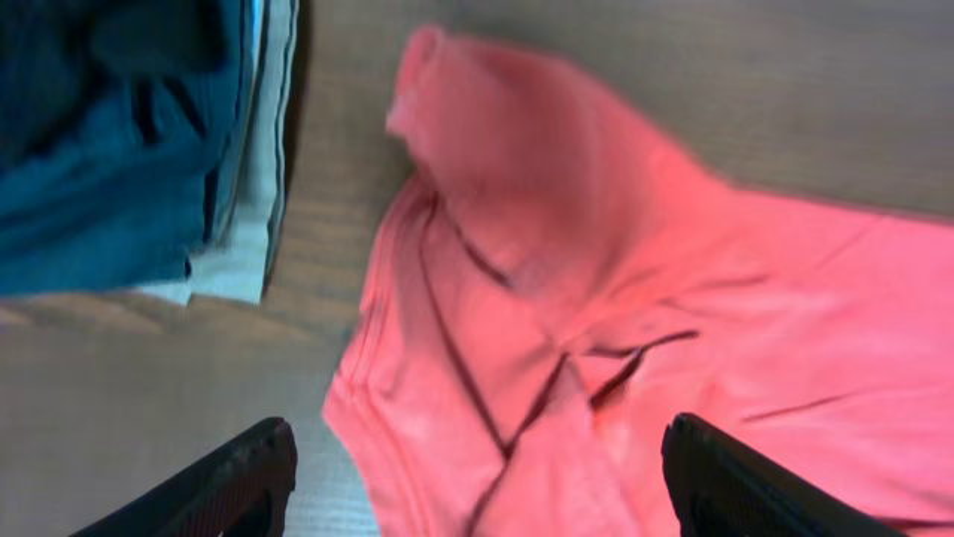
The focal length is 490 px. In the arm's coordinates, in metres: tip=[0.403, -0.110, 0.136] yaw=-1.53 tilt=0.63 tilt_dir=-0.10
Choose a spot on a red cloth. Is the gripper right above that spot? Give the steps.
Red cloth: pixel (568, 248)
Where the gripper would land: (447, 387)
Offset right in the picture ≈ 0.057 m
Offset up in the picture ≈ 0.067 m
Picture right, in the arm's axes = (cos(yaw), sin(yaw)) = (cos(-1.53), sin(-1.53)) = (0.041, -0.999)
Picture up, in the arm's axes = (-sin(yaw), cos(yaw)) = (0.999, 0.041)
Move = offset right · picture right + offset up · picture up = 0.057 · (0.041, -0.999) + 0.067 · (0.999, 0.041) = (0.069, -0.054) m
Goal = tip + move = (0.403, -0.110) + (0.069, -0.054) = (0.472, -0.164) m
Distance to move = √(0.069² + (-0.054)²) = 0.088 m
Lined up (within 0.02 m)? 0.088 ≥ 0.02, so no
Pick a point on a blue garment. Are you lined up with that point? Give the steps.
Blue garment: pixel (114, 200)
Where the gripper would land: (447, 387)
Offset right in the picture ≈ -0.133 m
Offset up in the picture ≈ 0.072 m
Picture right, in the arm's axes = (cos(yaw), sin(yaw)) = (cos(-1.53), sin(-1.53)) = (0.041, -0.999)
Picture up, in the arm's axes = (-sin(yaw), cos(yaw)) = (0.999, 0.041)
Move = offset right · picture right + offset up · picture up = -0.133 · (0.041, -0.999) + 0.072 · (0.999, 0.041) = (0.066, 0.136) m
Goal = tip + move = (0.403, -0.110) + (0.066, 0.136) = (0.469, 0.026) m
Distance to move = √(0.066² + 0.136²) = 0.151 m
Lined up (within 0.02 m)? 0.151 ≥ 0.02, so no
